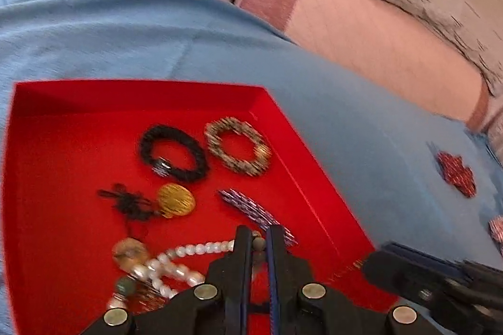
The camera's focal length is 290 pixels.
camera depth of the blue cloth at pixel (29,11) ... 23 centimetres
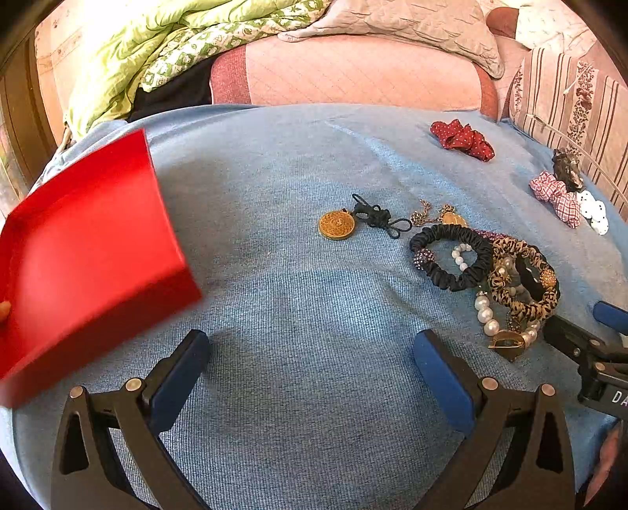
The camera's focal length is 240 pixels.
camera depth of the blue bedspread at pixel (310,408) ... 9 centimetres
